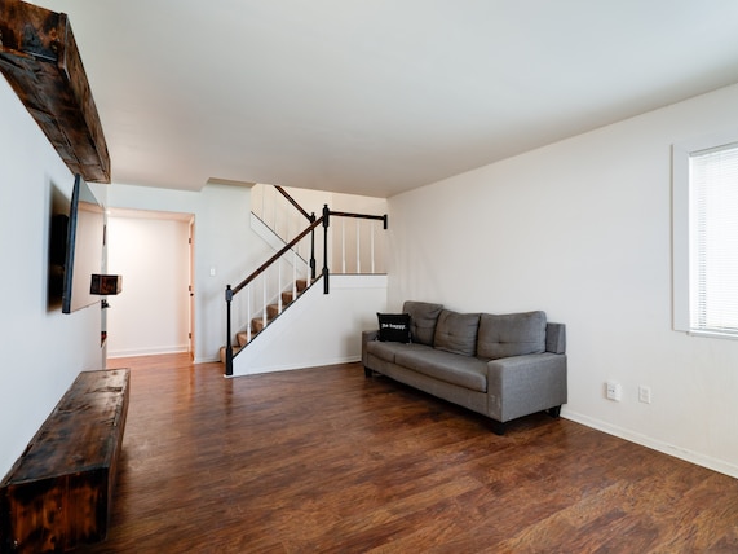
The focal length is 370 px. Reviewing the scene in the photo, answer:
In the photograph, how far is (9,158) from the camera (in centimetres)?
134

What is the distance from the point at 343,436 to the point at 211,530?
4.01ft

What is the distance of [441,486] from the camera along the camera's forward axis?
7.30 feet

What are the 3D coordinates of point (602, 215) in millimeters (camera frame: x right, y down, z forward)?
(1919, -504, 3087)

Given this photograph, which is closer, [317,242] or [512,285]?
[512,285]

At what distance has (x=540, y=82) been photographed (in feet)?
7.72

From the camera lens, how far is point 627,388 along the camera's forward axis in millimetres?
2932

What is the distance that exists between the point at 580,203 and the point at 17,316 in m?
3.75

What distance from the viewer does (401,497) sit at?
2102 millimetres

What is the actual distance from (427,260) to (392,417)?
92.2 inches

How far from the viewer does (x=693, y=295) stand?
8.49 feet

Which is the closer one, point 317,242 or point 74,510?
point 74,510

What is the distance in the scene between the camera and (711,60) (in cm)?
212

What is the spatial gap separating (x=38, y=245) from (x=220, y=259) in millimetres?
3957

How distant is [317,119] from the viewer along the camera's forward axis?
2890 mm

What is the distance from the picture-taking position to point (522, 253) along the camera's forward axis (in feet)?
12.3

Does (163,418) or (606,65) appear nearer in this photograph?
(606,65)

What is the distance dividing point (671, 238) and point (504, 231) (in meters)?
1.47

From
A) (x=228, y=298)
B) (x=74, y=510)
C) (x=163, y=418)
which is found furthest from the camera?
(x=228, y=298)

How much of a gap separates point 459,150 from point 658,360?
2.38m

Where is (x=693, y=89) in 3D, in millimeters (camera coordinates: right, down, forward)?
(2126, -1224, 2473)

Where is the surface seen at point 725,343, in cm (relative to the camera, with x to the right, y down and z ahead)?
(230, 43, 244)

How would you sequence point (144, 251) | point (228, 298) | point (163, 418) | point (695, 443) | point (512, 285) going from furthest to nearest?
point (144, 251)
point (228, 298)
point (512, 285)
point (163, 418)
point (695, 443)
